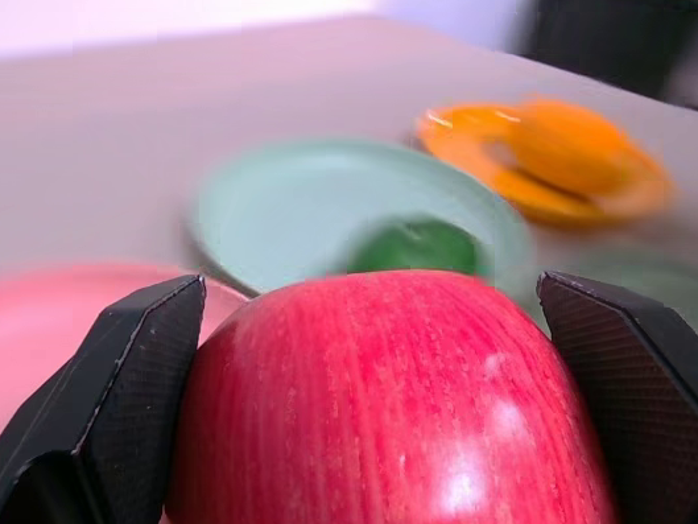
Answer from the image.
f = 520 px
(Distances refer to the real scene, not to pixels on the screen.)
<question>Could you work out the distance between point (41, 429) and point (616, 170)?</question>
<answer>It's about 397 mm.</answer>
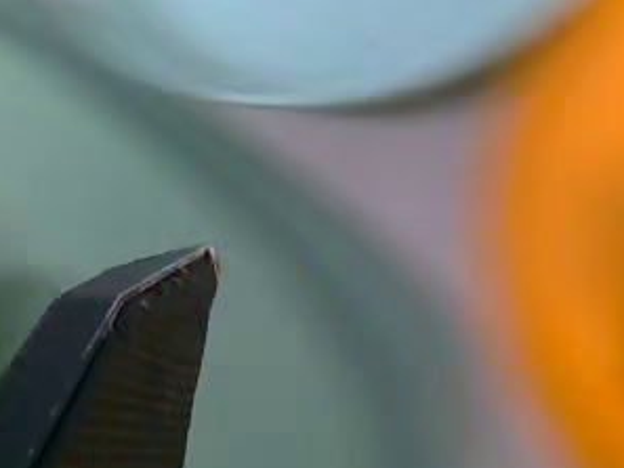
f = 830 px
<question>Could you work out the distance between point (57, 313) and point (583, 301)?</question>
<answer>It's about 136 mm.</answer>
